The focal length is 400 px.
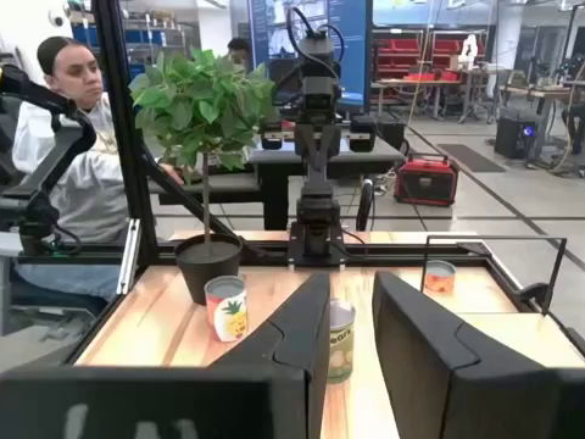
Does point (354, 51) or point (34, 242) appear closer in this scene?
point (34, 242)

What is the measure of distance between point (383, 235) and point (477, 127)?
5180 millimetres

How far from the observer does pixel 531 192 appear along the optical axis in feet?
12.913

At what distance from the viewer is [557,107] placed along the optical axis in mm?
4586

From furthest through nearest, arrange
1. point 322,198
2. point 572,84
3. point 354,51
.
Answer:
point 572,84, point 354,51, point 322,198

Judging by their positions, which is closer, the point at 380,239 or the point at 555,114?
the point at 380,239

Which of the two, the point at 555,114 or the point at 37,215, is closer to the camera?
the point at 37,215

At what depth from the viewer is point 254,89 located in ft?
2.010

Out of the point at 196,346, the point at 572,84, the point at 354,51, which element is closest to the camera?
the point at 196,346

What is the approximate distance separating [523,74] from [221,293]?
5287mm

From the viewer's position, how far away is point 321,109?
62.5 centimetres

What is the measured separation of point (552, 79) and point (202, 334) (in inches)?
213.98

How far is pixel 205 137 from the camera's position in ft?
1.964

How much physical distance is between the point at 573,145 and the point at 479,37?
5.723 feet

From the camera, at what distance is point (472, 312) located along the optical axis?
0.685 meters

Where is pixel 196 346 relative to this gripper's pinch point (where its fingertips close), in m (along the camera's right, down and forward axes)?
(-0.165, 0.178, 0.514)

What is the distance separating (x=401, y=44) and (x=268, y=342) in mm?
5417

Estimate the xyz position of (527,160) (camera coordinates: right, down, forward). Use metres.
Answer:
(2.946, -0.742, 4.790)

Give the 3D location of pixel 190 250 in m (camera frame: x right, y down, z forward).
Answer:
(-0.187, 0.058, 0.745)

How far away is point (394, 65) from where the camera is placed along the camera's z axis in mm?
4936

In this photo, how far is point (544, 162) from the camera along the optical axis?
4620 mm

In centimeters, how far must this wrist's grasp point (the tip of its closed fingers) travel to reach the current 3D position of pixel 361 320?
59.9

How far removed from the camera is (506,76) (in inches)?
188.45

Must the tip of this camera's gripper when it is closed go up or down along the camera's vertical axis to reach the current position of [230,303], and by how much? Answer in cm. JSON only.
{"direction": "down", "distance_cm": 10.7}

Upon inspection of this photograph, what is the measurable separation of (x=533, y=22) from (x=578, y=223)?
275.1 centimetres

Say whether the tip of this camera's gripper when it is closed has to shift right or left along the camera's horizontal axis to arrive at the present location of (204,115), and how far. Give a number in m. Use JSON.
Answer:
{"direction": "left", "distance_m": 0.140}

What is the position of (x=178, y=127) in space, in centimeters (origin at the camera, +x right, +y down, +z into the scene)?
(-16.1, -13.1, 57.5)
